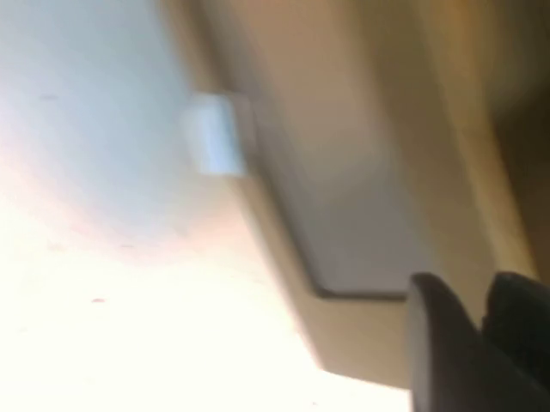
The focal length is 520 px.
What's the z-distance of the point at x=54, y=154 from the camera? The image puts the point at x=54, y=154 at a depth of 31.8 centimetres.
What's the z-distance of the point at x=110, y=99 from the camera? The image puts the point at x=110, y=99 at a depth of 35.0 centimetres.
What's the z-distance of the point at x=195, y=202 from the camera? The image puts the point at x=195, y=202 at a depth of 38.2 centimetres.
What's the z-distance of the point at x=489, y=378 from the camera? The image puts the point at x=489, y=378 at a depth of 7.2 centimetres.
What's the z-distance of the point at x=173, y=134 from the camera? The image puts the point at x=173, y=134 at a depth of 37.9 centimetres.
What's the z-distance of the point at x=168, y=143 from the camera? The image puts the point at x=168, y=143 at a depth of 37.5 centimetres.
how far away is the point at x=173, y=134 from the point at x=195, y=202 A string stretched from the point at x=195, y=202 to the point at x=173, y=134 would measure 5.2 centimetres.
